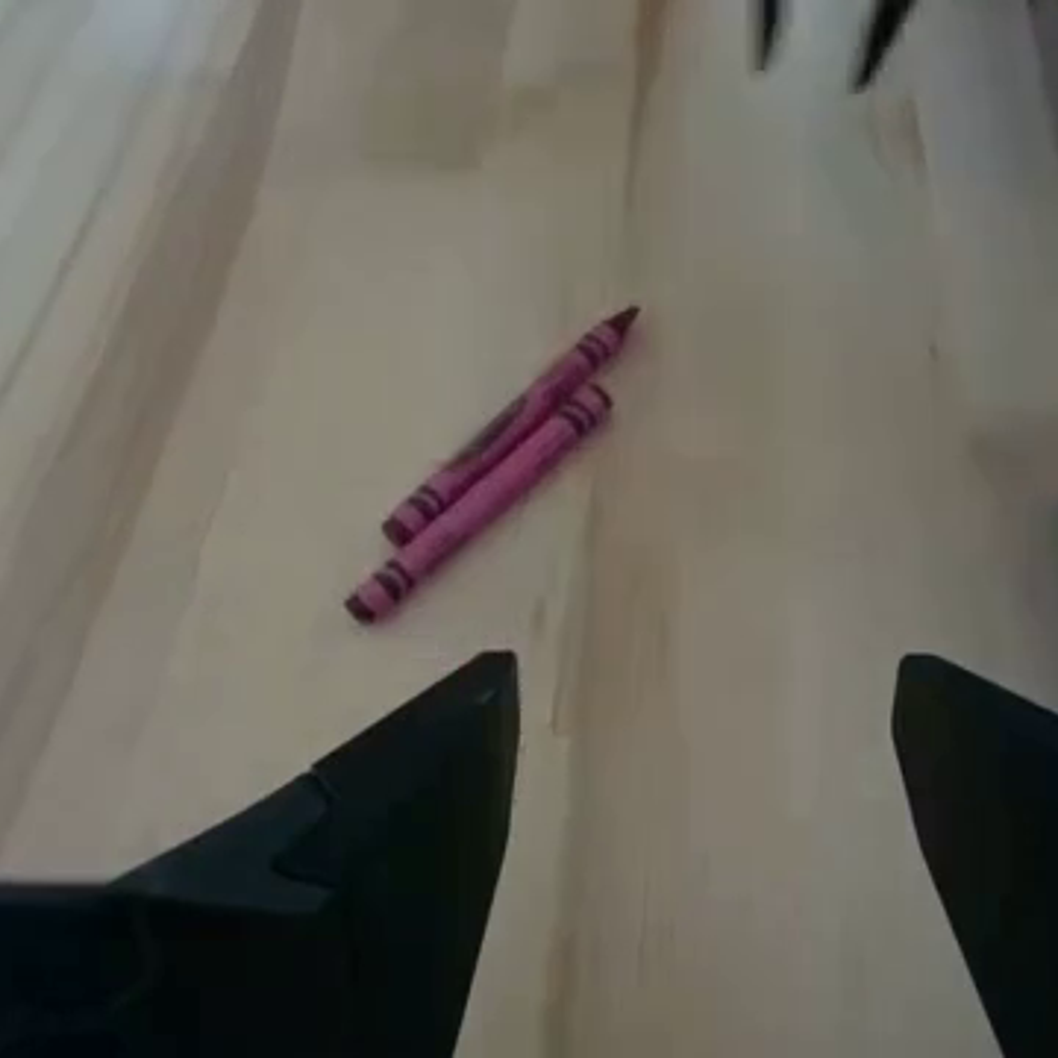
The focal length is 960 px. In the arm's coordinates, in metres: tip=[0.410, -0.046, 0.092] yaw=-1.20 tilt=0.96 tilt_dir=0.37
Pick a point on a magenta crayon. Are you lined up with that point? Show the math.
Magenta crayon: at (601, 342)
Going straight down, the gripper lands at: (684, 906)
Offset right in the picture ≈ -0.018 m
Offset up in the picture ≈ 0.138 m
Picture right, in the arm's axes = (cos(yaw), sin(yaw)) = (cos(-1.20), sin(-1.20)) = (0.362, -0.932)
Picture up, in the arm's axes = (-sin(yaw), cos(yaw)) = (0.932, 0.362)
Move = offset right * picture right + offset up * picture up = -0.018 * (0.362, -0.932) + 0.138 * (0.932, 0.362) = (0.122, 0.067) m
Target = tip + move = (0.410, -0.046) + (0.122, 0.067) = (0.532, 0.021) m
Length of the move = sqrt(0.122^2 + 0.067^2) = 0.139 m
Lined up (within 0.02 m)? 0.139 >= 0.02, so no
